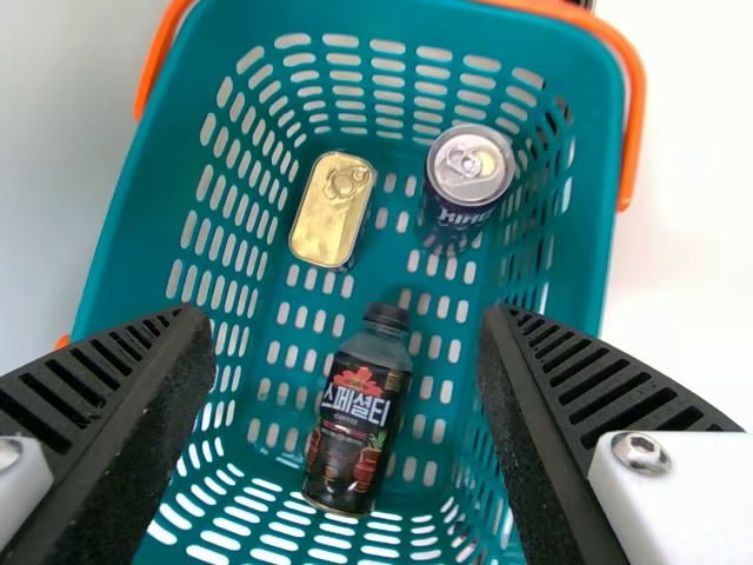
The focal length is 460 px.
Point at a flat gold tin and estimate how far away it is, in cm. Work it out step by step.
Position in the image: (333, 208)
Opposite edges: (313, 264), (350, 155)
Span in the image = √((350 − 313)² + (264 − 155)²) = 115 px
Physical span ≈ 10.1 cm
Depth = focal length × physical span / span in the image = 460 × 10.1 / 115 = 40.4 cm
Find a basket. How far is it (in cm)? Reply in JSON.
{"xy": [293, 18], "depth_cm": 30.8}
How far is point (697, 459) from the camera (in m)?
0.063
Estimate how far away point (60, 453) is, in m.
0.072
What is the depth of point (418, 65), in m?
0.336
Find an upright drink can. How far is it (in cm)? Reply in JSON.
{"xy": [468, 175], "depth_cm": 28.7}
